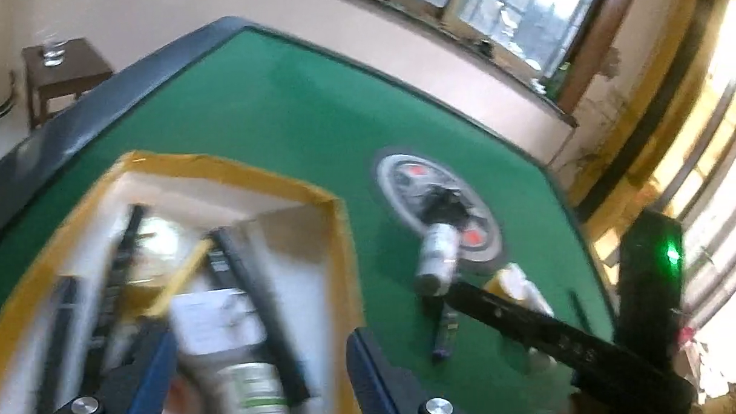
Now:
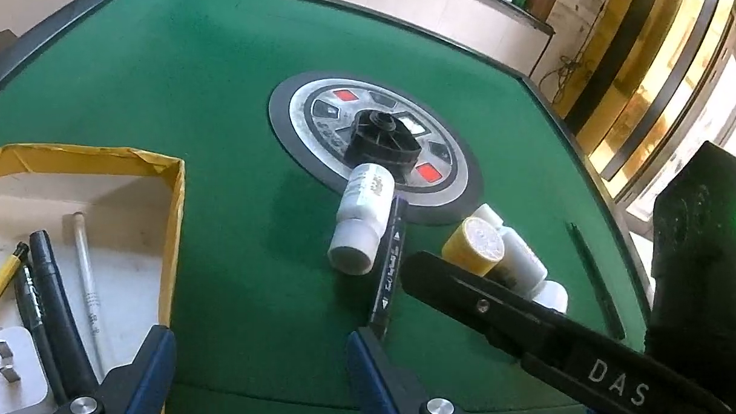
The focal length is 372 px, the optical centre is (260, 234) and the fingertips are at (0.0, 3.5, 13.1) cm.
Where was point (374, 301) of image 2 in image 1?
[441, 315]
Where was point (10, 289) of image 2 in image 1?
[200, 264]
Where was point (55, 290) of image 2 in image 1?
[249, 272]
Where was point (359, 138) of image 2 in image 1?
[432, 204]
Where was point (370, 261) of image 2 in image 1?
[442, 287]
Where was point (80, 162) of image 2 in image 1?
[258, 182]
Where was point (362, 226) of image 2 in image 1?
[440, 263]
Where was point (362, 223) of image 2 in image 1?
[440, 260]
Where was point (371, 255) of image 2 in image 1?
[444, 283]
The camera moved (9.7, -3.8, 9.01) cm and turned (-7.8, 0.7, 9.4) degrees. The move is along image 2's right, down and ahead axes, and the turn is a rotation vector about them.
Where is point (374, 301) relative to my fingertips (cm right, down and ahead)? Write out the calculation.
Match in image 1: (441, 315)
Lens distortion: too large to triangulate
Depth ≈ 21.6 cm
Right of the camera ≈ 6.9 cm
Down from the camera ≈ 4.1 cm
From the fingertips = (right, down, depth) − fingertips = (6.9, 4.1, 21.6) − (0.0, 3.5, 13.1) = (6.9, 0.6, 8.5) cm
Between the fingers? no
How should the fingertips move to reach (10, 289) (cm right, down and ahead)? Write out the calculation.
Match in image 1: (200, 264)
Lens distortion: too large to triangulate
Depth ≈ 17.8 cm
Right of the camera ≈ -14.4 cm
Down from the camera ≈ 3.2 cm
From the fingertips = (right, down, depth) − fingertips = (-14.4, 3.2, 17.8) − (0.0, 3.5, 13.1) = (-14.4, -0.3, 4.7) cm
Between the fingers? no
